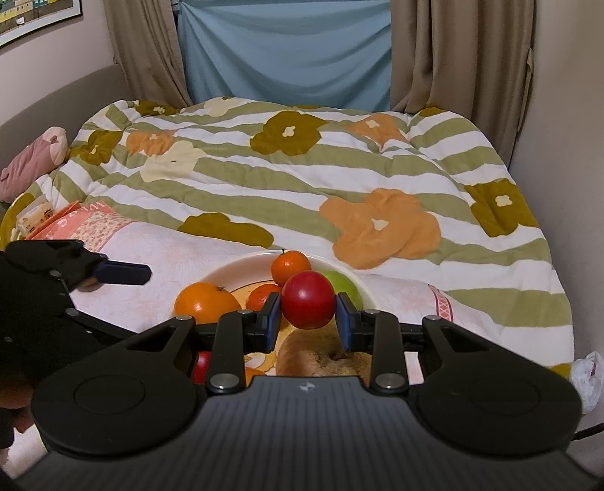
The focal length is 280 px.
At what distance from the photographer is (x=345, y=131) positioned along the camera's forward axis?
814 mm

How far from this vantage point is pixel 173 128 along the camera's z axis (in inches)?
41.70

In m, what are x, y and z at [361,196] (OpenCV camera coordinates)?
(0.134, -0.093, 0.682)

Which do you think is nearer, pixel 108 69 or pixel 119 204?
pixel 119 204

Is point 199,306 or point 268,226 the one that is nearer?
point 199,306

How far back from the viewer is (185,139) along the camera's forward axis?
943 mm

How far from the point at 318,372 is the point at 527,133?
1.272 m

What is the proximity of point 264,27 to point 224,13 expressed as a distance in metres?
0.244

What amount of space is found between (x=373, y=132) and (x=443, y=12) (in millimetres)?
563

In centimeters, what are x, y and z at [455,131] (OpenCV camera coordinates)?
(50.0, -34.6, 81.2)

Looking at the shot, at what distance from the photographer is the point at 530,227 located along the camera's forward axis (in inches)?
19.95

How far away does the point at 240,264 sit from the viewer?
0.276m

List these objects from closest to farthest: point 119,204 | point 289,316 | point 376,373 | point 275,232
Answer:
point 376,373
point 289,316
point 275,232
point 119,204

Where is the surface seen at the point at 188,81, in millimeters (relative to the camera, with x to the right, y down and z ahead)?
(-690, -896, 1374)

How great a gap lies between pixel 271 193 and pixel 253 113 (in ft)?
1.634

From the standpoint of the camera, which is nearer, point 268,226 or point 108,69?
point 268,226

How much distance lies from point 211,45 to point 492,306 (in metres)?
1.639

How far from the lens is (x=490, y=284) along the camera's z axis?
44.8cm

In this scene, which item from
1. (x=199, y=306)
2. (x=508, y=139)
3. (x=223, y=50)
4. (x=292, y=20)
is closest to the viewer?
(x=199, y=306)

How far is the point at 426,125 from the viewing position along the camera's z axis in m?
0.911

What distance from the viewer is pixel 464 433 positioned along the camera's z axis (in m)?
0.035

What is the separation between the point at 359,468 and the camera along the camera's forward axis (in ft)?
0.107

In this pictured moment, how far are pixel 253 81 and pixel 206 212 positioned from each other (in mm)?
985
